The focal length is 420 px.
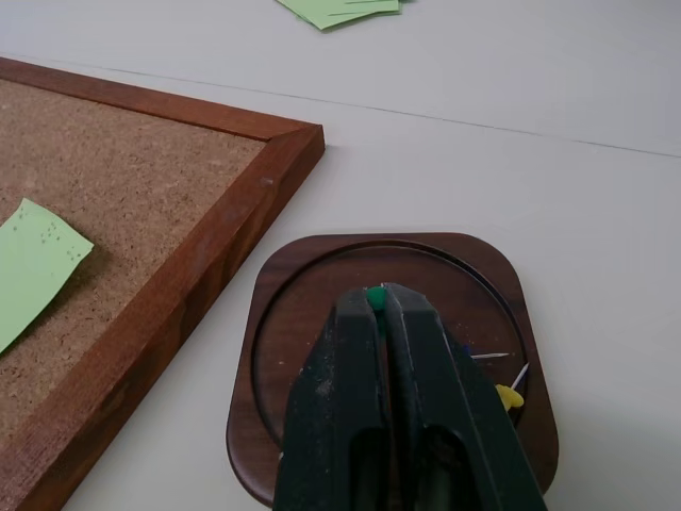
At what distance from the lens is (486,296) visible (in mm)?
132

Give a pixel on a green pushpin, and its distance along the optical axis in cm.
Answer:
(374, 293), 9.3 cm

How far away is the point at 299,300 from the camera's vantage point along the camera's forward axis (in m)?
0.14

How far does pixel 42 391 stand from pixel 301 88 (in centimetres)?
18.8

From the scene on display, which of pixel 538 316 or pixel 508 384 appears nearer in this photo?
pixel 508 384

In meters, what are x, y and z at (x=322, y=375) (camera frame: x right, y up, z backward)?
(-0.002, -0.020, -0.068)

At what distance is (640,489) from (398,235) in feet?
0.32

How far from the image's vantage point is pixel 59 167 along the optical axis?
198 mm

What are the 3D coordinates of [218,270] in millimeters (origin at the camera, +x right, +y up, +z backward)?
(-42, -6, -152)

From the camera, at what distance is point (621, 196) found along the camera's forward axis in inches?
6.54

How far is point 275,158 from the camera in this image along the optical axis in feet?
0.59

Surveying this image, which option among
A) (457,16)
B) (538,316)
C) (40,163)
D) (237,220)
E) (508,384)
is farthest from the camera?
(457,16)

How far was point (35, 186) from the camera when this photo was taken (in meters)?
0.19

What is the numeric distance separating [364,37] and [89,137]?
6.87 inches

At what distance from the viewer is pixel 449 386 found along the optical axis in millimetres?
63

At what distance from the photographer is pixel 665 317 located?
0.439 ft

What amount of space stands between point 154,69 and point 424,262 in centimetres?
23.1

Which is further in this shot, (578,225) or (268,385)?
(578,225)

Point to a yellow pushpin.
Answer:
[510, 396]
